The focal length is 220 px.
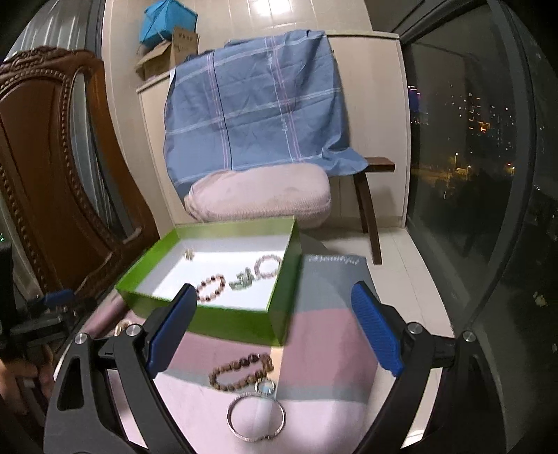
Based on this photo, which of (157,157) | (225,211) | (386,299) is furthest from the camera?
(157,157)

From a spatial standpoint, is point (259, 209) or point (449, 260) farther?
point (449, 260)

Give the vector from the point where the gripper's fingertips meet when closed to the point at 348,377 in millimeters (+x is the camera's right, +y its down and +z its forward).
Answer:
(76, 124, 50)

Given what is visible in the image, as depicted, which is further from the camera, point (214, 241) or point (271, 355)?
point (214, 241)

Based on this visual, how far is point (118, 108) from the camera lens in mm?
876

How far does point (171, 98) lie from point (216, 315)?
1.198m

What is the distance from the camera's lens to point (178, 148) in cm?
98.7

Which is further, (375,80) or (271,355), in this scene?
(375,80)

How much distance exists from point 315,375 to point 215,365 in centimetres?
12.0

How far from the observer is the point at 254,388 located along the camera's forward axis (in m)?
0.186

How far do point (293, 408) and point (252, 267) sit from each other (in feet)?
0.832

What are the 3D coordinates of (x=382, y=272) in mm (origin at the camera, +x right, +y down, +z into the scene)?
(482, 204, 870)

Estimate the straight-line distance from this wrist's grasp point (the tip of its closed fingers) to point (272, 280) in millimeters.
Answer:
218

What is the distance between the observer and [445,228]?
705 mm

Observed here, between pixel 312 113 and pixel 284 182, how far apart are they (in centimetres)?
56.2

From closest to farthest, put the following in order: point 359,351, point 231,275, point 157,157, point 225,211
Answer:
point 359,351 < point 231,275 < point 225,211 < point 157,157

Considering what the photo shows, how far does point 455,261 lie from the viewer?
61.0cm

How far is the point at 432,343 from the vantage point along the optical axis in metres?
0.055

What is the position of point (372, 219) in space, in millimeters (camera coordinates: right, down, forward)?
(421, -35, 873)

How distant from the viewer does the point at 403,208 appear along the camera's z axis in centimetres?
107.6

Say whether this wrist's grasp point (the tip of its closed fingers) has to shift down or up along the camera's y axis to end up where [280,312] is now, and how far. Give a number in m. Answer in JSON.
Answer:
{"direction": "down", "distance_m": 0.063}

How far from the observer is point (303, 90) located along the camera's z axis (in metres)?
0.856

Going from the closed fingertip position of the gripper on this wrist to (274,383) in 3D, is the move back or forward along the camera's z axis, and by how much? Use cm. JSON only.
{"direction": "forward", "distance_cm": 6.0}

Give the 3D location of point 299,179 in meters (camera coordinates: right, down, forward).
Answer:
(0.061, -0.124, 0.550)

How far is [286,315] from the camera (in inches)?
10.25

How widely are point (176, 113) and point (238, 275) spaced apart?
1.036 metres

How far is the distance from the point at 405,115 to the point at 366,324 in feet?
3.697
